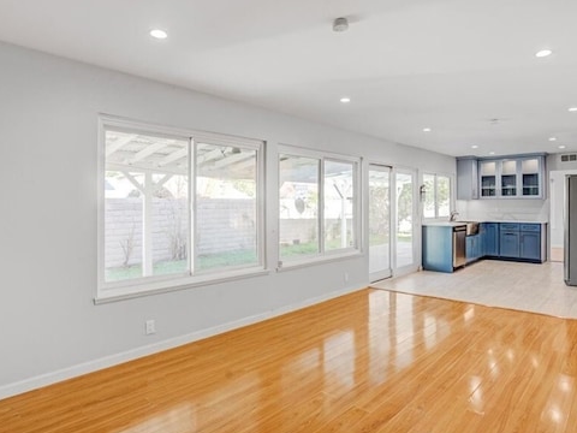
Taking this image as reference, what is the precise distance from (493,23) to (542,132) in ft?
14.5

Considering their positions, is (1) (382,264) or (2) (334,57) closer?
(2) (334,57)

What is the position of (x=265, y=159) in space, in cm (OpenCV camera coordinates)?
(-26, -67, 463)

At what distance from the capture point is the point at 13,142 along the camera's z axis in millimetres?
2937

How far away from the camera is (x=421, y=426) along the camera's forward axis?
7.45ft

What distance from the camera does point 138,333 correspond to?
3559 mm

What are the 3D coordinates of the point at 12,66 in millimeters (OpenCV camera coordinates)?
(-1942, -1062, 2938)

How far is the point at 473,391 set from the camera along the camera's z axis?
2648 mm

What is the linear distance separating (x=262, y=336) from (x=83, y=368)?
155 centimetres

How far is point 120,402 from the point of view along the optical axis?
2.76 metres

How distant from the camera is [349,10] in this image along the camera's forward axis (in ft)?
7.47

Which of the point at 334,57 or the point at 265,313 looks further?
the point at 265,313

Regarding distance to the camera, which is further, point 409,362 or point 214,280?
point 214,280

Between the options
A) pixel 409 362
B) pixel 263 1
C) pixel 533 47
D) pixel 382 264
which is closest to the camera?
pixel 263 1

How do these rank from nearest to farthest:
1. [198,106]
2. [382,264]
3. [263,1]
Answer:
[263,1] → [198,106] → [382,264]

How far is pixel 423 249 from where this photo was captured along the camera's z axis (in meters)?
7.55

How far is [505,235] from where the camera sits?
8.29 metres

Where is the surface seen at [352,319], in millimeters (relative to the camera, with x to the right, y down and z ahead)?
(750, 1185, 4454)

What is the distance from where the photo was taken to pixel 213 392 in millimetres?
2831

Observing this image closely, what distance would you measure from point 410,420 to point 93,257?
2.68m

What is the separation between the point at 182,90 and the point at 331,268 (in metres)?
3.03

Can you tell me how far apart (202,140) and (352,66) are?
1.71m

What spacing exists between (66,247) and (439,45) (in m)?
3.19
